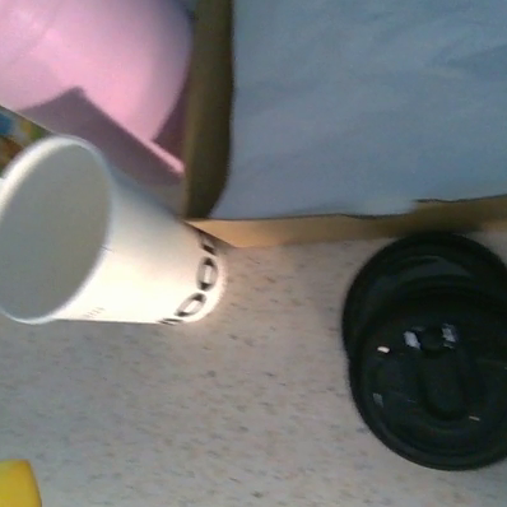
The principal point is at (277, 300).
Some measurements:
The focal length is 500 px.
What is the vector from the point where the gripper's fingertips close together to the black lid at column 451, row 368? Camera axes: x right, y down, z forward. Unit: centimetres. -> (7.1, -0.6, 11.5)
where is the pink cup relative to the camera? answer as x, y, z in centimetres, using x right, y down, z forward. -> (-10.6, -10.9, 21.5)
